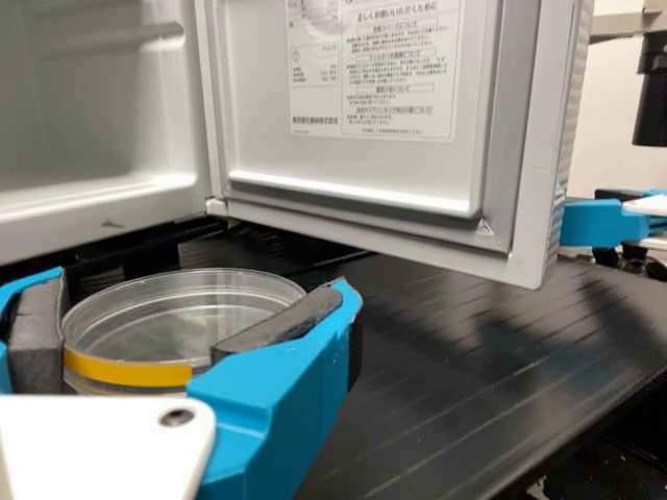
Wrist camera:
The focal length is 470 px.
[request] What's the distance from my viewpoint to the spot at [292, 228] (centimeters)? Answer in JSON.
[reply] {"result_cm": 42}
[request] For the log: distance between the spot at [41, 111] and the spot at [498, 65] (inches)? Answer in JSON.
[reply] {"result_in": 23}
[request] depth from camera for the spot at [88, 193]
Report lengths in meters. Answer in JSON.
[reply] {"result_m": 0.42}
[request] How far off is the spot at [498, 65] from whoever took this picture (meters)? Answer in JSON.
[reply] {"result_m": 0.27}
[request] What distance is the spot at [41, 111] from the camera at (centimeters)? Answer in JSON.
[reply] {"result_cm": 60}
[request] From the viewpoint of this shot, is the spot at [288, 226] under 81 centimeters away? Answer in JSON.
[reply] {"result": true}
